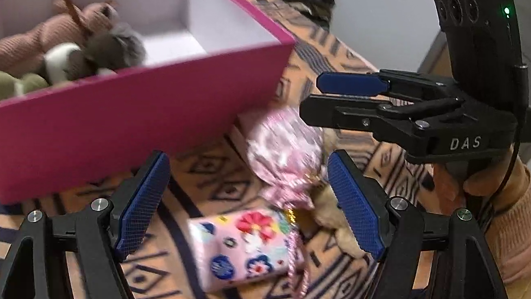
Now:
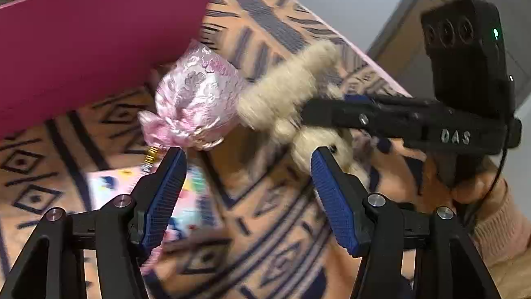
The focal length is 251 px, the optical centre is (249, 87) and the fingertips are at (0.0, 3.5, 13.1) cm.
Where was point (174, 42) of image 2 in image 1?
[250, 100]
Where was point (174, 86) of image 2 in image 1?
[266, 147]
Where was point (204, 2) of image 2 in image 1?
[282, 68]
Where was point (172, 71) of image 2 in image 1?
[261, 133]
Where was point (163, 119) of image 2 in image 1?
[269, 180]
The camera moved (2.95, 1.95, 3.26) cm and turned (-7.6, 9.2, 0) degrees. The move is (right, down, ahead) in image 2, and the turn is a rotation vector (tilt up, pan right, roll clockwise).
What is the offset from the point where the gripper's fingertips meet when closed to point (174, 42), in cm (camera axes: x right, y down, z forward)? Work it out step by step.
Same point in image 1: (250, 100)
Lens distortion: too large to triangulate
Depth ≈ 20.1 cm
Right of the camera ≈ -6.3 cm
Down from the camera ≈ -3.8 cm
From the fingertips = (right, down, depth) - fingertips = (-6.3, -3.8, 20.1) - (0.0, 3.5, 13.1) = (-6.3, -7.3, 7.0) cm
Between the fingers? no
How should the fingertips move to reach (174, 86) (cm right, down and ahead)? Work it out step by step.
Same point in image 1: (266, 147)
Lens distortion: small
Corrected for the turn = (266, 147) rotated by (7.6, -9.2, 0) degrees = (226, 113)
Shift in x = 226 - 174 = 52 px
Pixels from centre = 226 - 249 = -23 px
Depth = (focal length * move right - pixels from centre * move ahead) / shift = (251 * 2.95 - (-23) * 3.26) / 52 = (740.45 - (-74.98)) / 52 = 815.43 / 52 = 15.7 cm
Right of the camera ≈ -4.9 cm
Down from the camera ≈ -0.1 cm
From the fingertips = (right, down, depth) - fingertips = (-4.9, -0.1, 15.7) - (0.0, 3.5, 13.1) = (-4.9, -3.6, 2.6) cm
Between the fingers? no
